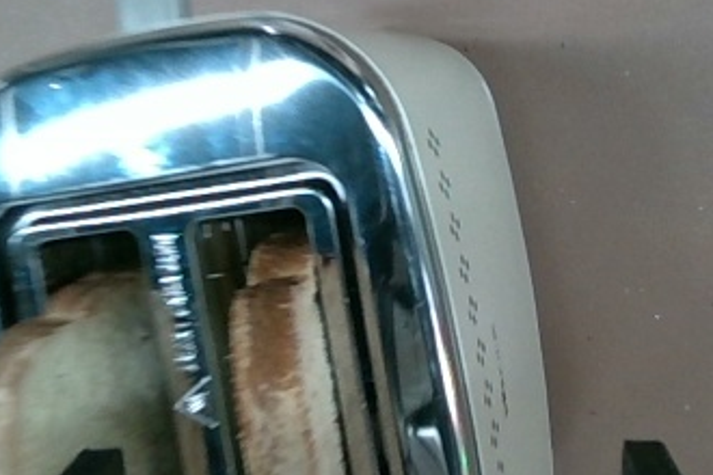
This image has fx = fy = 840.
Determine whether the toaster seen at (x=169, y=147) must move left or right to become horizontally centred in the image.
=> right
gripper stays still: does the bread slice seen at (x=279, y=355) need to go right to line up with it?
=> yes
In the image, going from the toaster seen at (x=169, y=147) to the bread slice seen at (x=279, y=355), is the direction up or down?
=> down
